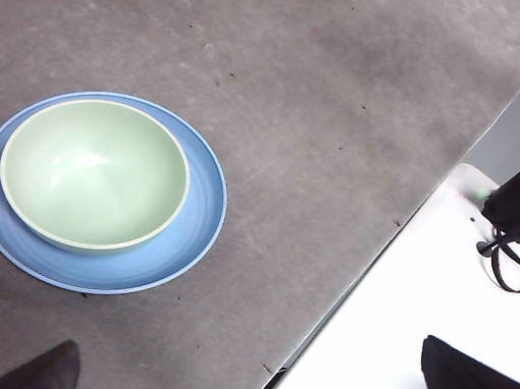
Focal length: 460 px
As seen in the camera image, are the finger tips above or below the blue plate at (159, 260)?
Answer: Below.
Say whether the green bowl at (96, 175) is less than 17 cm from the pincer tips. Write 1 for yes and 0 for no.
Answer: 0
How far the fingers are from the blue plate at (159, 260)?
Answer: 27.9 cm.
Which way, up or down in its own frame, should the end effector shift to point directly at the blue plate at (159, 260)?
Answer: Down.
